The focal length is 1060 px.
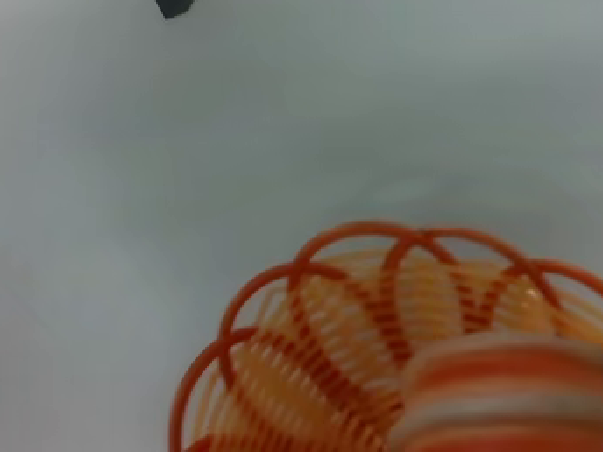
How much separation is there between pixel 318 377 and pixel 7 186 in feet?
0.358

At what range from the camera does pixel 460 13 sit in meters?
0.300

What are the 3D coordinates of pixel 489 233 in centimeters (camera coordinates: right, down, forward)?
(4.8, 0.2, 26.6)

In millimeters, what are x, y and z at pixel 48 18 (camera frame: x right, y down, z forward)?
(-76, -63, 322)

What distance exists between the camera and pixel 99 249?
0.282m

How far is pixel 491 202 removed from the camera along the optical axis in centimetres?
27.0

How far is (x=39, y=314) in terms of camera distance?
0.276 m

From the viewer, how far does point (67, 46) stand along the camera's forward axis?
316 millimetres

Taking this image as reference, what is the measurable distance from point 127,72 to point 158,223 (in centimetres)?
5.2

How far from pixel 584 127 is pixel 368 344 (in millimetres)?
86

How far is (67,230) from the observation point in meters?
0.286

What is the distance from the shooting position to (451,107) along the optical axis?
0.285 m

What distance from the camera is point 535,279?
25.4 cm

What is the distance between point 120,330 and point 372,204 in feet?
0.236
